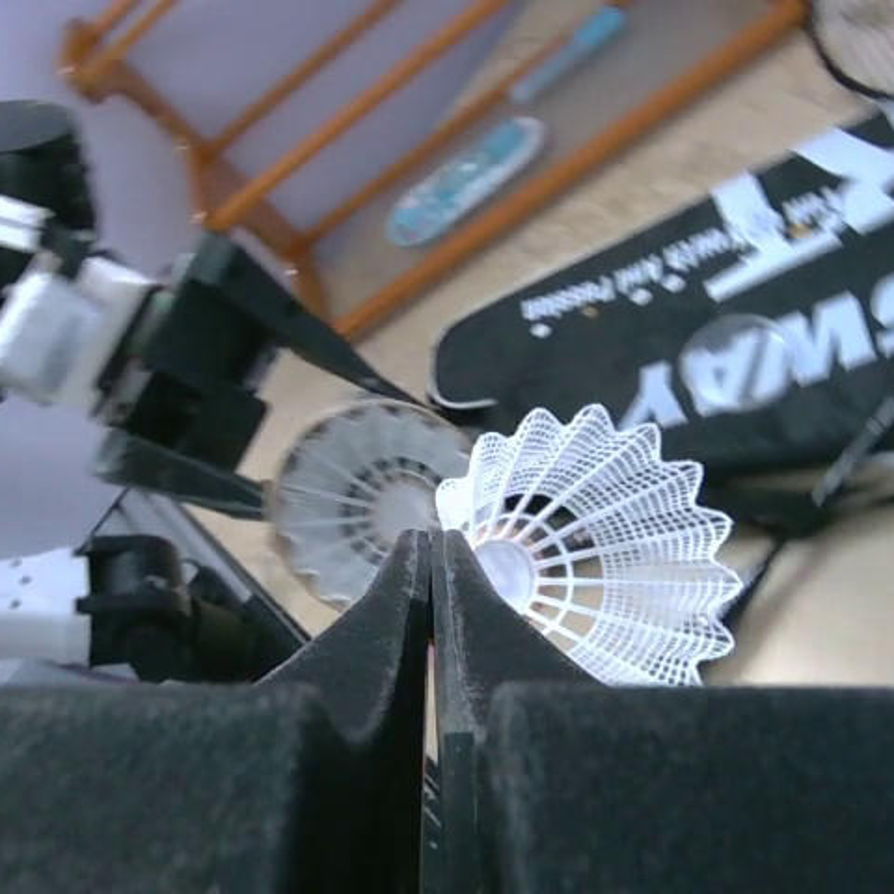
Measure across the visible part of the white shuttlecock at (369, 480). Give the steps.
True size ≈ 5.8 cm
Opposite edges: (283, 558), (439, 418)
Size in the image = √((439 - 283)² + (558 - 418)²) = 210 px
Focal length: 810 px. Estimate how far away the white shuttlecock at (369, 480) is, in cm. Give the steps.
Depth = focal length · true size / size in the image = 810 · 5.8 / 210 = 22.4 cm
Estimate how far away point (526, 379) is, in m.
0.58
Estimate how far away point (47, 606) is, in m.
0.51
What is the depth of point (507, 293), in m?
0.64
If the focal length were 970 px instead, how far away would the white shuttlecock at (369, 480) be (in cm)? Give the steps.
Depth = focal length · true size / size in the image = 970 · 5.8 / 210 = 26.8 cm
